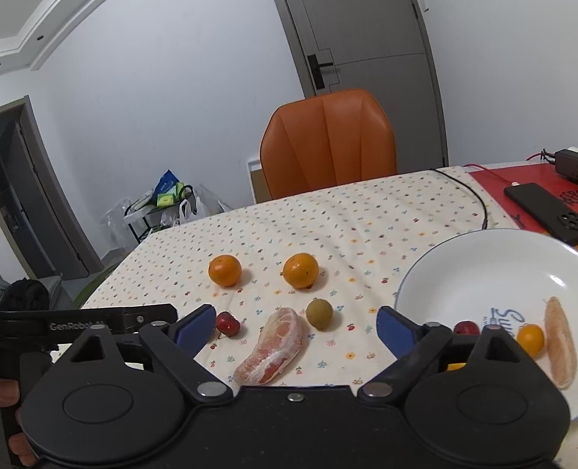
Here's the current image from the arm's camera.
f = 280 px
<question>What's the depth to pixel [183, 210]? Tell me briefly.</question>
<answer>The camera is separated from pixel [183, 210] by 185 centimeters.</answer>
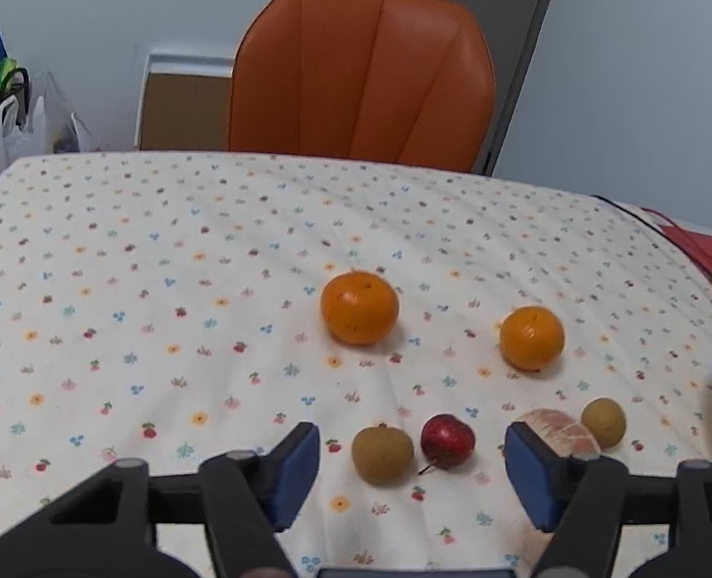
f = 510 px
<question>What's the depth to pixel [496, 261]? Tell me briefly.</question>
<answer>The camera is separated from pixel [496, 261] by 40 centimeters.</answer>
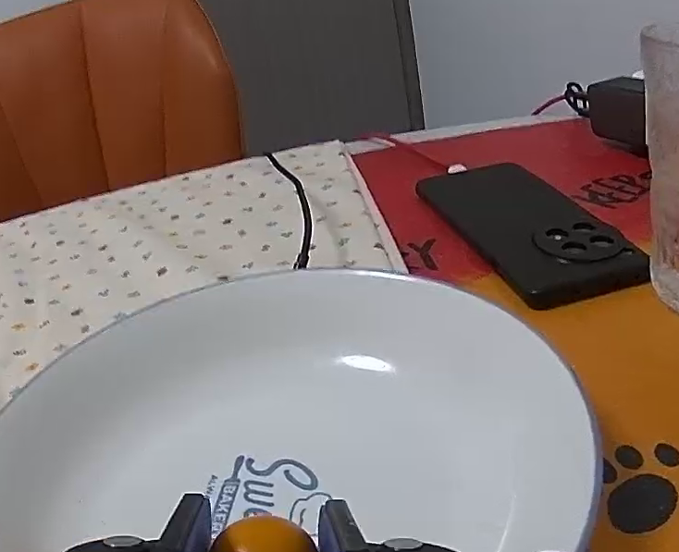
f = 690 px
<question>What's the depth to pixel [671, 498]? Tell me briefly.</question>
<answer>The camera is separated from pixel [671, 498] by 21 centimeters.</answer>
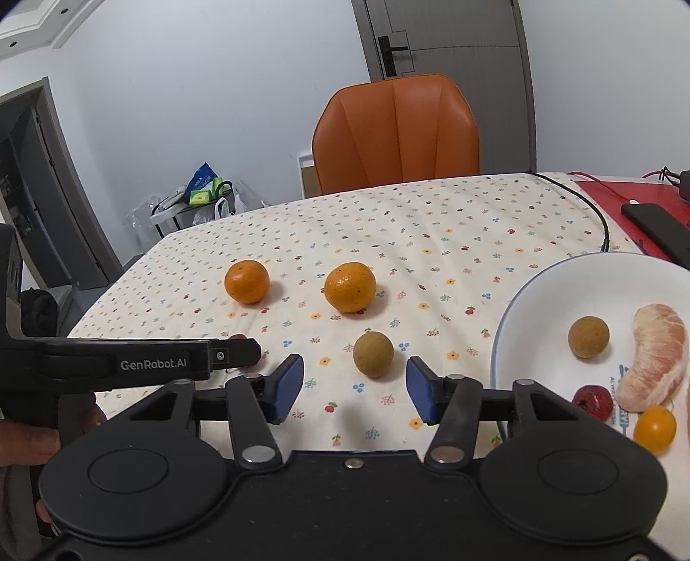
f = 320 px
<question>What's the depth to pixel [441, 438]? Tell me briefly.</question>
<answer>The camera is separated from pixel [441, 438] by 6 centimeters.</answer>
